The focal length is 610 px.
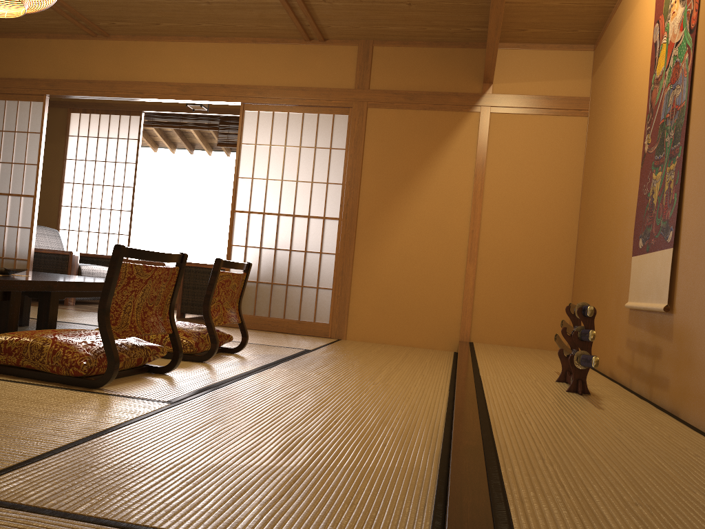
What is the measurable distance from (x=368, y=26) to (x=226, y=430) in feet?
12.7

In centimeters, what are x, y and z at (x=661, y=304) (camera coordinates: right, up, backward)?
(129, -11, -255)

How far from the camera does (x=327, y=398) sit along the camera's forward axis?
2.50m

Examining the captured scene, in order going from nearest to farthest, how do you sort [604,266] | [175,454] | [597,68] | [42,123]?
1. [175,454]
2. [604,266]
3. [597,68]
4. [42,123]

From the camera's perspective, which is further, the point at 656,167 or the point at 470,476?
the point at 656,167

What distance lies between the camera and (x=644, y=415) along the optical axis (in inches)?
88.9

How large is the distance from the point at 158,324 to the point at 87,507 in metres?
1.43

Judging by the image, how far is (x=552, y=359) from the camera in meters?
4.09

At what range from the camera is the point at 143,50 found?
17.9ft

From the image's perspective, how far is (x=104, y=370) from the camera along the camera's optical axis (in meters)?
2.40

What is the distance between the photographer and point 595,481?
4.48 ft

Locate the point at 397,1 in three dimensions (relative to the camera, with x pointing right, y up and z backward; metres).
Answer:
(0.32, 1.96, -4.34)

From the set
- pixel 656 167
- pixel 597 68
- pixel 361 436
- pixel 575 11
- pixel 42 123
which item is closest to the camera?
pixel 361 436

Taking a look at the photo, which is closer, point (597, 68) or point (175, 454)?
point (175, 454)

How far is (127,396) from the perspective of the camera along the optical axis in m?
2.21

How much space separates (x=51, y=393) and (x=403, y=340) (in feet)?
10.5

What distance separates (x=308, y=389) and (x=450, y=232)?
261cm

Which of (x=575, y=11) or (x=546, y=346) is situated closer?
(x=575, y=11)

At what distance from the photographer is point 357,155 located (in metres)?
5.07

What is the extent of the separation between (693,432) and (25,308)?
150 inches

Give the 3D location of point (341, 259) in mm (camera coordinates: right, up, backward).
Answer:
(-89, 144, -5075)

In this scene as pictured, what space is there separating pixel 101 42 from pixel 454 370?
434 cm

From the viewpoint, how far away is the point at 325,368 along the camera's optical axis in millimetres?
3357
